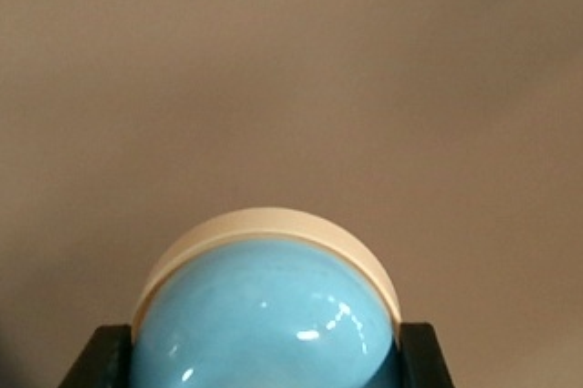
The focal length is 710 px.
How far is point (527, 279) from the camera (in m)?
0.37
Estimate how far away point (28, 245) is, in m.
0.32
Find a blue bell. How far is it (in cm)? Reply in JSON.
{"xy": [265, 370], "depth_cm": 13.0}
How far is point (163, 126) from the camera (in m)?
0.32
